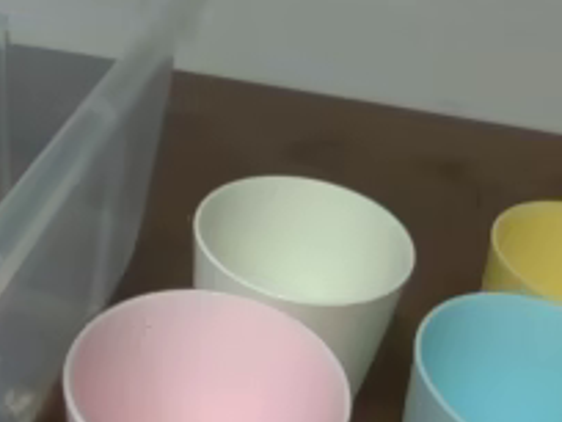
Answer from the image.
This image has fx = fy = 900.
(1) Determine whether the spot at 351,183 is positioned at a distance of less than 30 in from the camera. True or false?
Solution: True.
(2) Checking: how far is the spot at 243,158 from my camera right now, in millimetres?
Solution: Approximately 535 mm.
